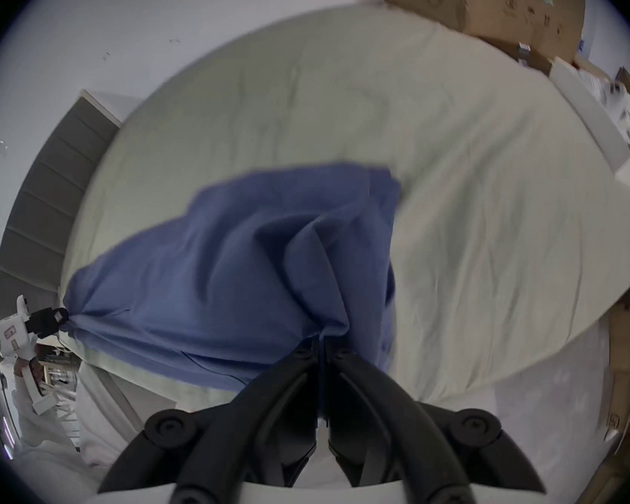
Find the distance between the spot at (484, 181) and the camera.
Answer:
Approx. 15.2 centimeters.
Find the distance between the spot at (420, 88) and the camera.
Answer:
Approx. 20.2 centimeters.
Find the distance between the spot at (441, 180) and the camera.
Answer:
Approx. 15.9 centimeters.
